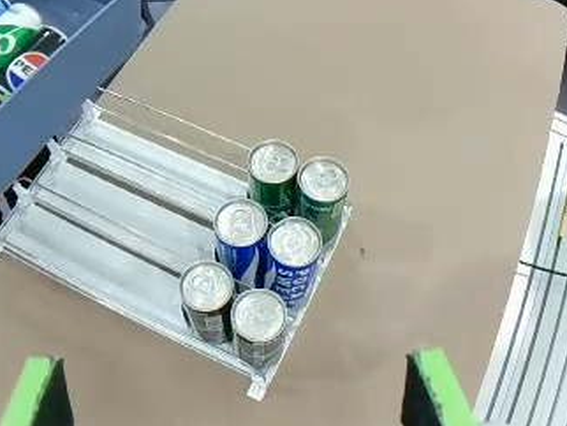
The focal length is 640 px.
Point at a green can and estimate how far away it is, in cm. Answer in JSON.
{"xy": [324, 180], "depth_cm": 62.4}
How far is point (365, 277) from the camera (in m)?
0.720
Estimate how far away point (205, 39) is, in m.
0.915
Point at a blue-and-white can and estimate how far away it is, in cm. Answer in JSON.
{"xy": [242, 220], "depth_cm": 60.3}
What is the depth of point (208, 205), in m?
0.766
